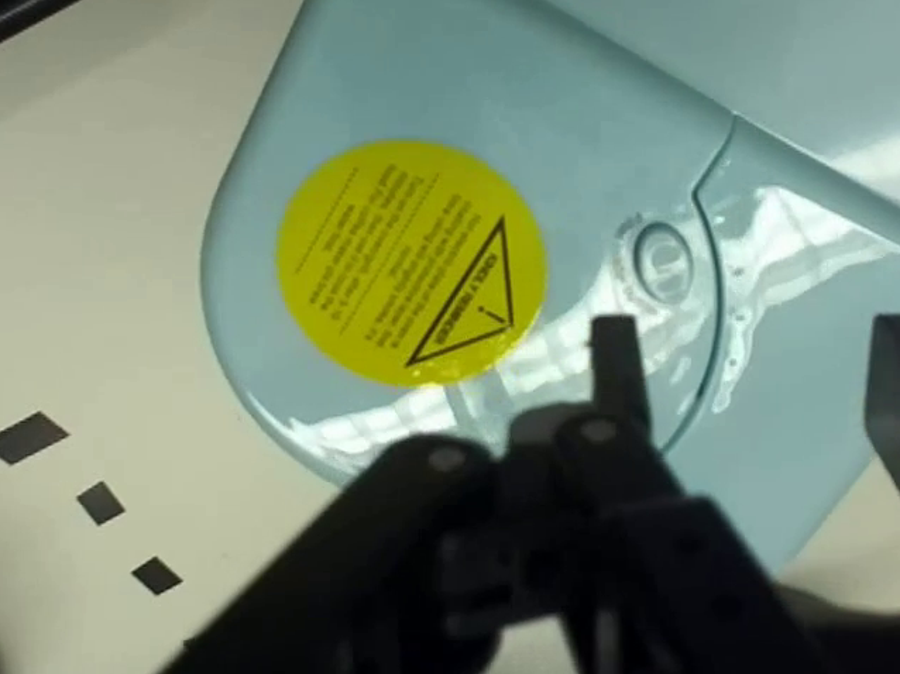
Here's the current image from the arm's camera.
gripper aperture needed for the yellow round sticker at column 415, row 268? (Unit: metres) 0.063 metres
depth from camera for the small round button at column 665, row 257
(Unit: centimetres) 24.2 centimetres
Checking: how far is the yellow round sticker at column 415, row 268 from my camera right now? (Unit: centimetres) 24.5 centimetres
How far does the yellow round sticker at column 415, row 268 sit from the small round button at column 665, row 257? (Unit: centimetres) 5.9 centimetres
